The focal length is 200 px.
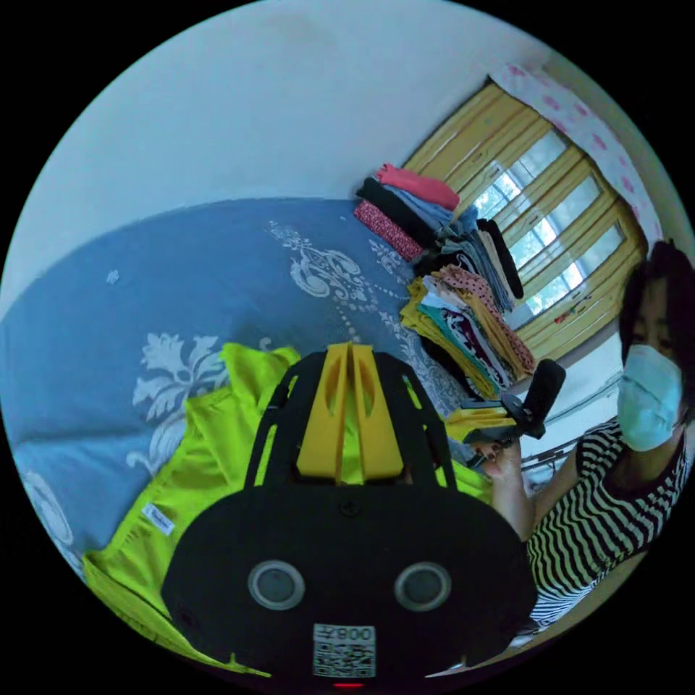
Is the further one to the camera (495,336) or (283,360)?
(495,336)

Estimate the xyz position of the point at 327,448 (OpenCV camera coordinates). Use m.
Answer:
(-0.008, 0.034, 0.068)

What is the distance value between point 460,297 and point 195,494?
548 millimetres

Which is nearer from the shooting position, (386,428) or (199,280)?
(386,428)

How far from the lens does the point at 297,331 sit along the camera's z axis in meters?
0.291

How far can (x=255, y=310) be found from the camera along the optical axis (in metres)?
0.265

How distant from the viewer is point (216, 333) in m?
0.216

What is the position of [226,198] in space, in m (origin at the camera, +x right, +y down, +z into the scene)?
(-0.298, -0.377, 0.355)

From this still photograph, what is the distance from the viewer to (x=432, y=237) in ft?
2.252

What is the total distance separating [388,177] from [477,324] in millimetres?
622

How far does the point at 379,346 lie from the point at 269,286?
0.222 m

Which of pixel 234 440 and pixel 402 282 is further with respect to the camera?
pixel 402 282

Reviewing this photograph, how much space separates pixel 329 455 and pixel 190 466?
171 millimetres

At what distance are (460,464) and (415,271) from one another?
26.31 inches

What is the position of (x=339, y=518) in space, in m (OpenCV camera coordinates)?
(-0.003, 0.044, 0.044)

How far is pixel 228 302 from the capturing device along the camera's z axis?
0.804 feet

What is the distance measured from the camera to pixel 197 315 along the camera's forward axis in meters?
0.210

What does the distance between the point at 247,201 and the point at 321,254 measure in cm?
25.6

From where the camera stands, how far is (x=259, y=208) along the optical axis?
0.405 m

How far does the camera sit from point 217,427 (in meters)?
0.167

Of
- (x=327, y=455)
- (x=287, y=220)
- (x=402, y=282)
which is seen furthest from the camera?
(x=402, y=282)

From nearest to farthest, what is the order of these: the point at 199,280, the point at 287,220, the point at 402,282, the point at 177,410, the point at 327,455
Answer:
the point at 327,455
the point at 177,410
the point at 199,280
the point at 287,220
the point at 402,282

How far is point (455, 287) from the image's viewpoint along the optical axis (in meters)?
0.432
